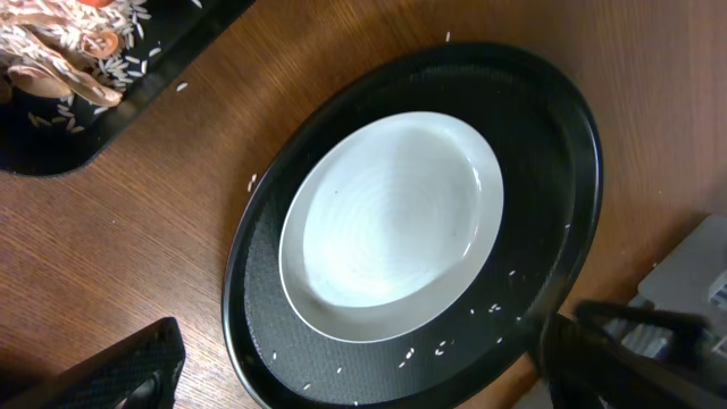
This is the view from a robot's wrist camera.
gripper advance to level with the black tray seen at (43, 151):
9.1 centimeters
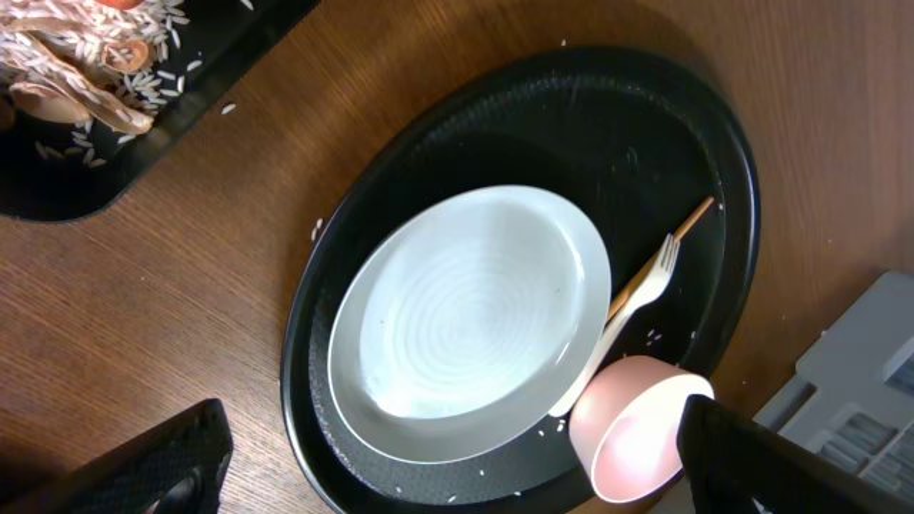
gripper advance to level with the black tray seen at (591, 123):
21.0 centimeters
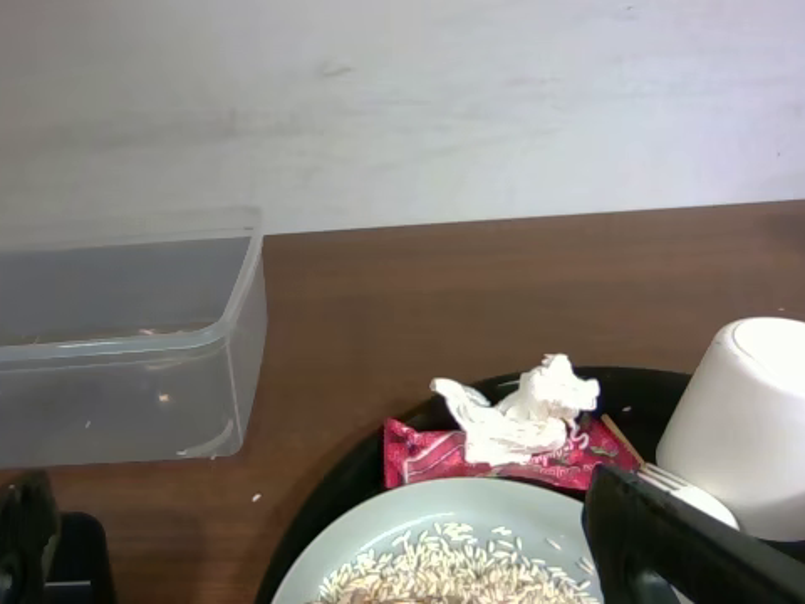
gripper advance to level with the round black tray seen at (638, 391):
20.3 centimeters
